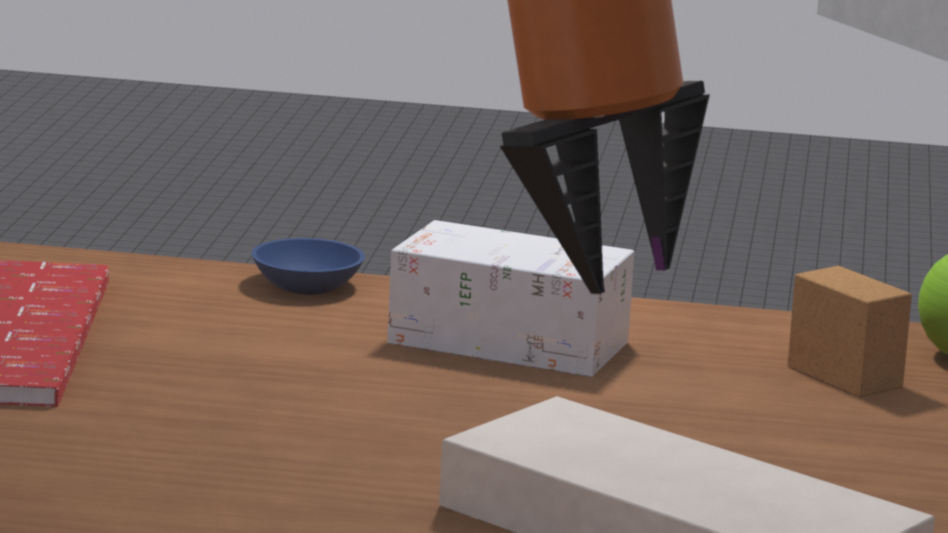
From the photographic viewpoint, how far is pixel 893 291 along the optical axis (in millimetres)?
1854

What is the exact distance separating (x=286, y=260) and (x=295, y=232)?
329.3 cm

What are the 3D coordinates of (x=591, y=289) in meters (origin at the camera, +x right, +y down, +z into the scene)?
(0.050, 0.010, 1.256)

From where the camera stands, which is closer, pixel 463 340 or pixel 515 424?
pixel 515 424

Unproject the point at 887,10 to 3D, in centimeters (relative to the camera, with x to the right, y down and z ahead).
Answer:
(98.4, -60.8, 705.2)

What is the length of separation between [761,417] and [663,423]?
0.064 meters

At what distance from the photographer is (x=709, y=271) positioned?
520.9 centimetres

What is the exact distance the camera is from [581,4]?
1.216 metres

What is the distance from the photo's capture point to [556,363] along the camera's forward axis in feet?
6.125

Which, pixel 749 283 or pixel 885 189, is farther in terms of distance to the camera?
pixel 885 189

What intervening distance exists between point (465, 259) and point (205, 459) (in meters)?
0.259

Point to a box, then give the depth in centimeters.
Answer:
[849,330], 184.7 centimeters

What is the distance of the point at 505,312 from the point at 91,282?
0.286 meters

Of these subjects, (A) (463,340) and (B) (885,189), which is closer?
(A) (463,340)

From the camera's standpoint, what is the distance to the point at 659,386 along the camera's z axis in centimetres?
185.2

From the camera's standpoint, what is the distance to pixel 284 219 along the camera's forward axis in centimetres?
538.9

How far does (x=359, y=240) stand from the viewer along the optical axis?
528.3 cm

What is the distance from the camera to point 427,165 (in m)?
5.790
